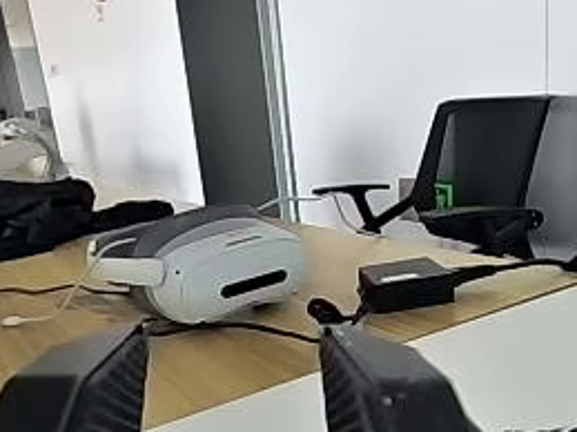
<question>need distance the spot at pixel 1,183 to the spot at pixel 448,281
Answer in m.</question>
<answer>0.948</answer>
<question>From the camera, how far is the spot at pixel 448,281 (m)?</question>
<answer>0.650</answer>
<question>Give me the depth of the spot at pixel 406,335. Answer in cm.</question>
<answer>57.8</answer>
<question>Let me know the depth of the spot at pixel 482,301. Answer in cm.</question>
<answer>64.0</answer>
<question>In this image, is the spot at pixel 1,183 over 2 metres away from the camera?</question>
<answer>No.</answer>
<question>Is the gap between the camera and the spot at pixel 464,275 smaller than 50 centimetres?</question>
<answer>No.</answer>
